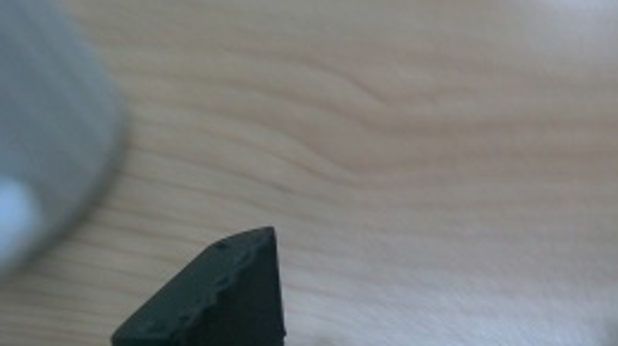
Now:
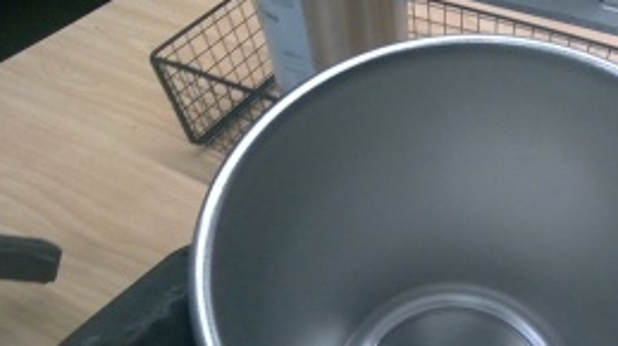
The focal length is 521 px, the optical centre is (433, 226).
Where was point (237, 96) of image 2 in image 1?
out of view
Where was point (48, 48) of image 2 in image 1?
out of view
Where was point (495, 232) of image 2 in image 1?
out of view
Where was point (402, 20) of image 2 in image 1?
out of view
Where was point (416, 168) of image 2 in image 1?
out of view
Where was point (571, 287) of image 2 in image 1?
out of view
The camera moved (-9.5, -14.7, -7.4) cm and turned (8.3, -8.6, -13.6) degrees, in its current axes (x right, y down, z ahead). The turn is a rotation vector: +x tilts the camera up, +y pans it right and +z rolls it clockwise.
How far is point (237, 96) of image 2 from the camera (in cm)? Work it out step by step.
In image 1: out of view, so can't triangulate
Depth ≈ 42.5 cm
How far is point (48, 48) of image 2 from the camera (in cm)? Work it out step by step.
In image 1: out of view, so can't triangulate
Depth ≈ 48.1 cm
